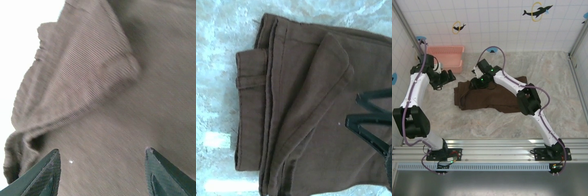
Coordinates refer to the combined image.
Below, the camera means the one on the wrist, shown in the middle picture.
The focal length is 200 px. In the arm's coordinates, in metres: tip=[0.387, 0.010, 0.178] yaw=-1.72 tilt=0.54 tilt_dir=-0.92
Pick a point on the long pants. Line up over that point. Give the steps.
Long pants: at (313, 117)
Spot straight below the gripper: (242, 108)
Offset right in the image ~ 0.077 m
Offset up in the image ~ -0.013 m
Image right, in the arm's axes = (cos(yaw), sin(yaw)) = (cos(-1.72), sin(-1.72)) = (-0.149, -0.989)
Image up, in the arm's axes = (-sin(yaw), cos(yaw)) = (0.989, -0.149)
Move = offset right * image right + offset up * image up = 0.077 * (-0.149, -0.989) + (-0.013) * (0.989, -0.149) = (-0.024, -0.074) m
Target = tip + move = (0.387, 0.010) + (-0.024, -0.074) = (0.363, -0.064) m
Length of the move = sqrt((-0.024)**2 + (-0.074)**2) = 0.078 m
Already lined up (within 0.02 m)? 0.078 >= 0.02, so no
